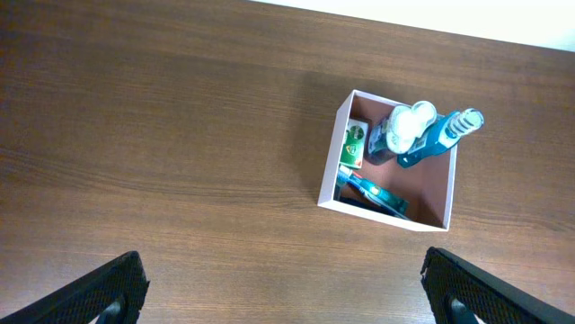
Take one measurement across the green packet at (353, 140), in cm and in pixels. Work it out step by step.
Actual size ≈ 9.1 cm
Edge pixels: (349, 168), (357, 121)
Size in pixels = √((357 − 349)² + (168 − 121)²) = 48 px
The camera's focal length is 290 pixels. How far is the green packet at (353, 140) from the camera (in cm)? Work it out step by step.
Depth = focal length × actual size ÷ size in pixels = 290 × 9.1 ÷ 48 = 55.0 cm
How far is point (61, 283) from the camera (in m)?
0.447
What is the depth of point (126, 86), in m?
0.533
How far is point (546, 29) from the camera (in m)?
0.625
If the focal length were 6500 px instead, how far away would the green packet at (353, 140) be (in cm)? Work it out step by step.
Depth = focal length × actual size ÷ size in pixels = 6500 × 9.1 ÷ 48 = 1232.3 cm
